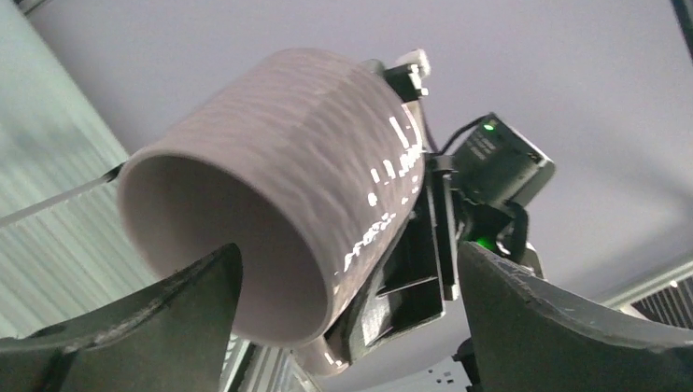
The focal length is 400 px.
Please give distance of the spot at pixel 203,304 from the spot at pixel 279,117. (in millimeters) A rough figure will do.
67 mm
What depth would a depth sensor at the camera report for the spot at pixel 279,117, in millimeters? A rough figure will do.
138 mm
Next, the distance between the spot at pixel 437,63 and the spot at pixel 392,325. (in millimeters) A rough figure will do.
599 mm
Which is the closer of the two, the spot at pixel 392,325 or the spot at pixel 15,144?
the spot at pixel 392,325
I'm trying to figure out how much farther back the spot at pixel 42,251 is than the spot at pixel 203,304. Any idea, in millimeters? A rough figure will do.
359 mm
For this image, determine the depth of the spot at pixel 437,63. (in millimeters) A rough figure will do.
712 mm
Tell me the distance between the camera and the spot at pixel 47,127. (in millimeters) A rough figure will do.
572 mm
